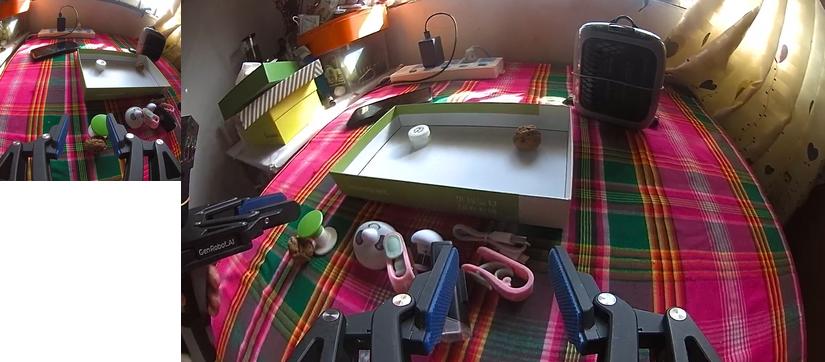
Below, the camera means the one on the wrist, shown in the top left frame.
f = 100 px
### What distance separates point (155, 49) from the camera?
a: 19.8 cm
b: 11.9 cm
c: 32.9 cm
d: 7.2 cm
c

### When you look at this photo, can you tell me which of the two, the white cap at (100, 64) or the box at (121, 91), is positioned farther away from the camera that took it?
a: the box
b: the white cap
b

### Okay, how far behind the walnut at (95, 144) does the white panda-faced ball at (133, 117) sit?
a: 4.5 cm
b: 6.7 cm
a

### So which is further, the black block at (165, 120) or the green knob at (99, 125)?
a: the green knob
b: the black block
b

